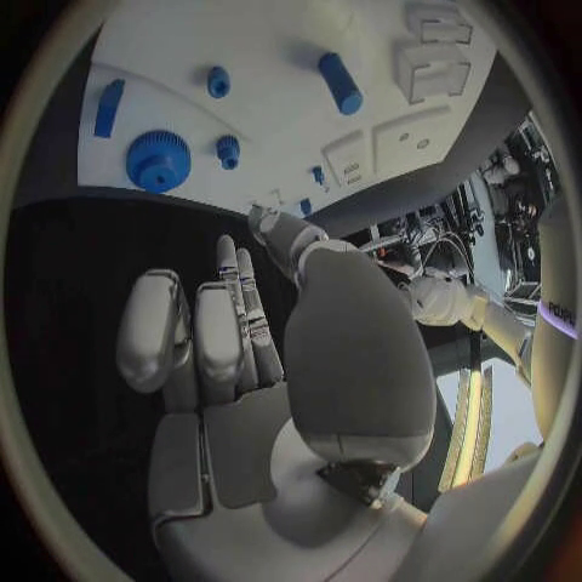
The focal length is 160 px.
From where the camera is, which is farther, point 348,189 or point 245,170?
point 348,189

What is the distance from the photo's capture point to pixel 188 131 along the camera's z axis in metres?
0.10

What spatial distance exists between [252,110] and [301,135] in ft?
0.21

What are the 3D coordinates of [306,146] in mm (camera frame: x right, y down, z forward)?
(23, -132, 160)

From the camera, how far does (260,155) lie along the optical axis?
0.16m

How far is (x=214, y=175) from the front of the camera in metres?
0.16

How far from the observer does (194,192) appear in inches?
6.78

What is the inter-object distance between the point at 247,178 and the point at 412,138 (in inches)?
9.04

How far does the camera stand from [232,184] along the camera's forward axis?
0.19 metres

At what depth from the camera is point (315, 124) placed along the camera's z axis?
0.424 ft

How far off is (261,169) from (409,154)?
231mm

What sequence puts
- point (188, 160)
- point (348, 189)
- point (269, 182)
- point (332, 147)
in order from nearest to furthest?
point (188, 160)
point (332, 147)
point (269, 182)
point (348, 189)

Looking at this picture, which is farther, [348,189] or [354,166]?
[348,189]

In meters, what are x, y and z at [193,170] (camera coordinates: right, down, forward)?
(-0.098, -0.101, 0.139)

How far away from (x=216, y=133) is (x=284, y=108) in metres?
0.06

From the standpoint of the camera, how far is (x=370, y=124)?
0.13 m

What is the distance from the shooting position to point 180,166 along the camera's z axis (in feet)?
0.37

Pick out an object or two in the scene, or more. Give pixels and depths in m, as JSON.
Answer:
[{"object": "round blue gear", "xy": [158, 159], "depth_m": 0.093}]
